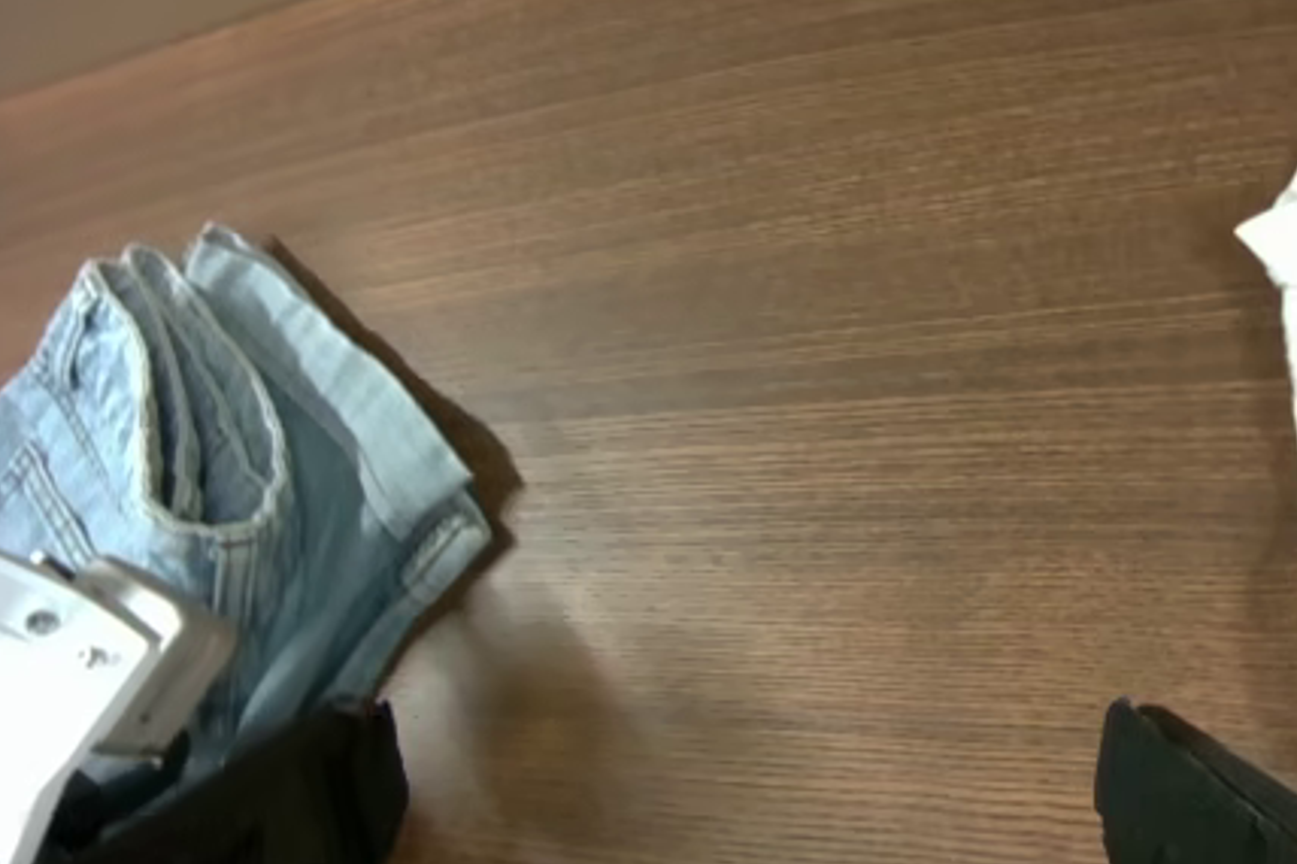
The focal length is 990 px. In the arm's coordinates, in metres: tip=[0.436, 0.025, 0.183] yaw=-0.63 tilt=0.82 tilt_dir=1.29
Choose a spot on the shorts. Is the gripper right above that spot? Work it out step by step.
Shorts: at (277, 465)
Spot straight below the gripper: (993, 731)
Gap right in the image ≈ -0.240 m
Gap up in the image ≈ 0.088 m
Image right, in the arm's axes = (cos(yaw), sin(yaw)) = (cos(-0.63), sin(-0.63)) = (0.808, -0.589)
Image up, in the arm's axes = (-sin(yaw), cos(yaw)) = (0.589, 0.808)
Move = gap right × image right + gap up × image up = -0.240 × (0.808, -0.589) + 0.088 × (0.589, 0.808) = (-0.142, 0.212) m
New position = tip + move = (0.436, 0.025) + (-0.142, 0.212) = (0.294, 0.237) m
Distance to move = √((-0.142)² + 0.212²) = 0.255 m
Lined up (within 0.02 m)? 0.255 ≥ 0.02, so no
